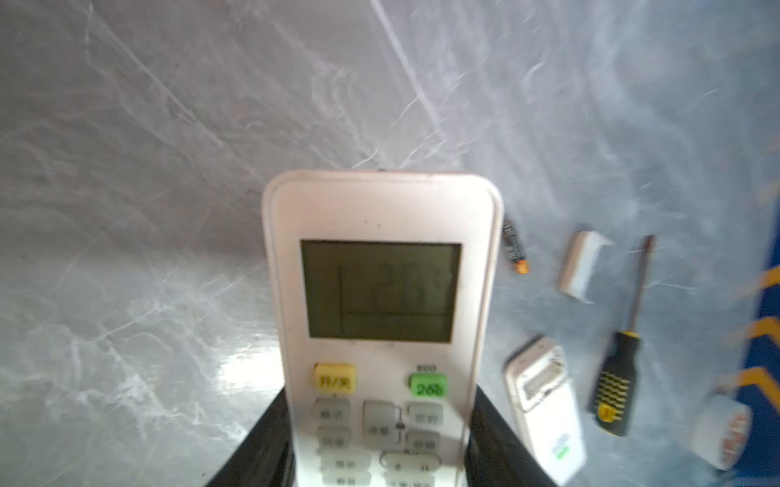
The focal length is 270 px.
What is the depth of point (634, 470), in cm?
34.0
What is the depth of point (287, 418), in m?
0.07
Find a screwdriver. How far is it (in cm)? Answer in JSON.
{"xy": [620, 370], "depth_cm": 27.1}
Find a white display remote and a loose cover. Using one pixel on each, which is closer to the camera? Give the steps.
White display remote: pixel (382, 270), depth ≈ 6.5 cm
Loose cover: pixel (580, 270), depth ≈ 24.7 cm
Depths: 6.5 < 24.7
Answer: white display remote
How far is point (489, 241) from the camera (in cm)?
6.3
